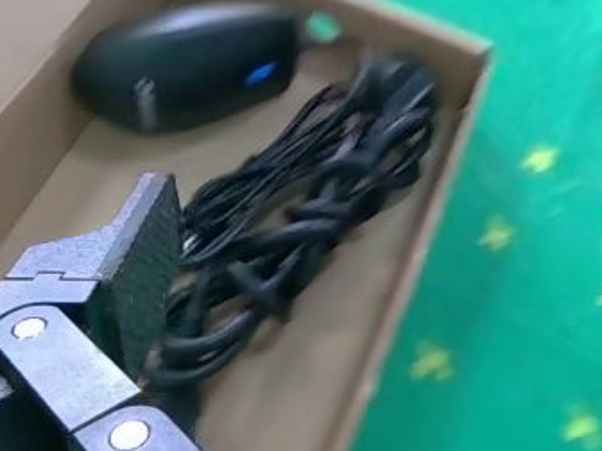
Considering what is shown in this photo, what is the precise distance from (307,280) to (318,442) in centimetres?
6.7

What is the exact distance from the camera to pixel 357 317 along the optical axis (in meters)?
0.358

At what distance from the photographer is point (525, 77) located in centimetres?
43.6

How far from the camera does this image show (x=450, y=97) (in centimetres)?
40.7

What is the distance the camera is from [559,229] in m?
0.385

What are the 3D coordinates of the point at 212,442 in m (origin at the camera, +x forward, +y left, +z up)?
(0.331, 0.035, -0.088)

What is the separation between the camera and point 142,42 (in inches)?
14.22

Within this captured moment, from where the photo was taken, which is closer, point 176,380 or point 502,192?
point 176,380

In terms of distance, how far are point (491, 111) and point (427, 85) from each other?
0.064m

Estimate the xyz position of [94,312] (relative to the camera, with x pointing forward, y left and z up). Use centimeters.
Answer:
(12.1, 3.0, -1.3)

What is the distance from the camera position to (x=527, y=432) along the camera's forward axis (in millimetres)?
335

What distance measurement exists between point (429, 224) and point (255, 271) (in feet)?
0.255

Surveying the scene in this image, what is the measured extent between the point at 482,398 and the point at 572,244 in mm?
95

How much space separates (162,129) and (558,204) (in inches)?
7.96

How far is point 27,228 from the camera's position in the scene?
37.1 cm

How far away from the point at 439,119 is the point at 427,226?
0.091 m

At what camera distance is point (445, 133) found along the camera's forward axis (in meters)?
0.404

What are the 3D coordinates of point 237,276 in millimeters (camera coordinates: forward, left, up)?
(324, 25, -20)

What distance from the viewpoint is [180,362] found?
30.9 cm
